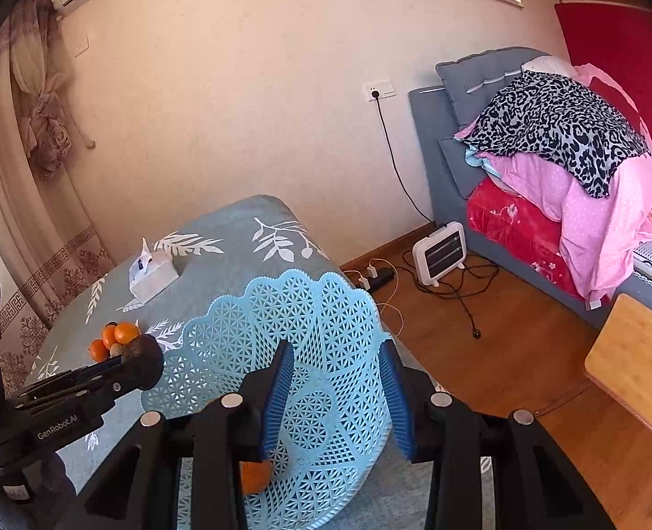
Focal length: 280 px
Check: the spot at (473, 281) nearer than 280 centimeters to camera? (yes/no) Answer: Yes.
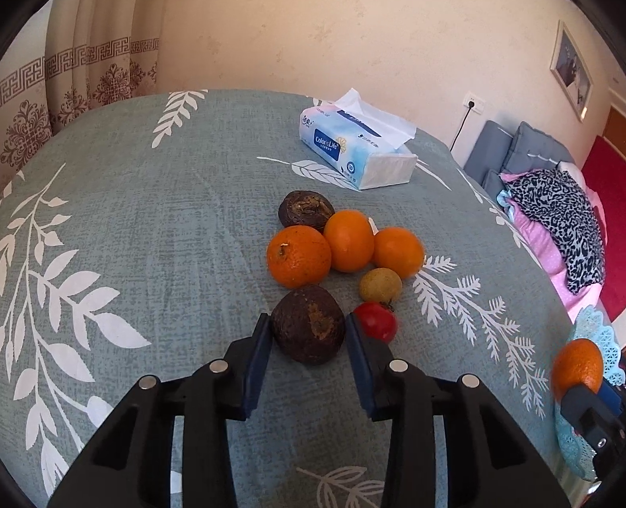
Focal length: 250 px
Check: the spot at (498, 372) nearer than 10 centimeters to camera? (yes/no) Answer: No.
